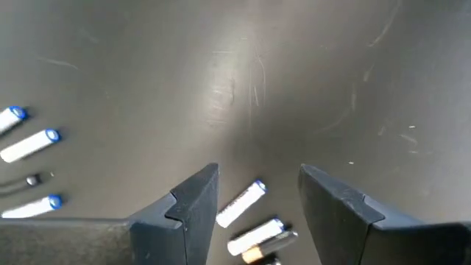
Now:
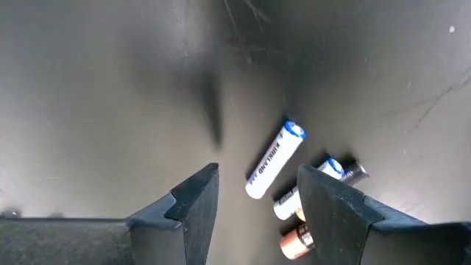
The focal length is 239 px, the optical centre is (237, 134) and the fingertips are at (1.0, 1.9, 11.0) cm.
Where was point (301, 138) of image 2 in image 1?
[263, 192]
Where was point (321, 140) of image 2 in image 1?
[276, 203]
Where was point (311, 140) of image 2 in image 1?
[269, 197]
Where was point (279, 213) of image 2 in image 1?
[230, 249]
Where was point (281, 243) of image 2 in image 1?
out of view
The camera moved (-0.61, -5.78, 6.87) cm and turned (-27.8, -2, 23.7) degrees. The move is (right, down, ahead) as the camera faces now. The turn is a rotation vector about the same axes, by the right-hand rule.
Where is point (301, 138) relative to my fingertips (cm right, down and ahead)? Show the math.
Match in image 1: (263, 192)
Lens distortion: small
With the camera's turn undone = (263, 192) rotated by (27.8, 2, -23.7) degrees = (269, 59)
Disparity in y = 59 - 138 = -79 px
Pixels from centre = 59 - 134 = -75 px
Depth = (focal length · move down - pixels from centre · move ahead) / disparity = (239 · (-5.78) - (-75) · 6.87) / (-79) = (-1381.42 - (-515.25)) / (-79) = -866.17 / (-79) = 11.0 cm
Right of the camera = (x - centre x) · depth / focal length = (301 - 237) · 11.0 / 239 = 2.9 cm
Down from the camera = (y - centre y) · depth / focal length = (138 - 134) · 11.0 / 239 = 0.2 cm
From the fingertips = (right, down, depth) - fingertips = (2.9, 0.2, 11.0) - (1.0, 1.9, 11.0) = (1.9, -1.7, 0.0) cm
Between the fingers? maybe
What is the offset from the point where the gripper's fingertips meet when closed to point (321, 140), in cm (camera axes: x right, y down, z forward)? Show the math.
Match in image 1: (276, 203)
Lens distortion: small
With the camera's turn undone = (276, 203) rotated by (27.8, 2, -23.7) degrees = (285, 64)
Disparity in y = 64 - 140 = -76 px
Pixels from centre = 64 - 134 = -70 px
Depth = (focal length · move down - pixels from centre · move ahead) / disparity = (239 · (-5.78) - (-70) · 6.87) / (-76) = (-1381.42 - (-480.9)) / (-76) = -900.52 / (-76) = 11.8 cm
Right of the camera = (x - centre x) · depth / focal length = (321 - 237) · 11.8 / 239 = 4.1 cm
Down from the camera = (y - centre y) · depth / focal length = (140 - 134) · 11.8 / 239 = 0.3 cm
From the fingertips = (right, down, depth) - fingertips = (4.1, 0.3, 11.8) - (1.0, 1.9, 11.0) = (3.1, -1.6, 0.8) cm
Between the fingers? maybe
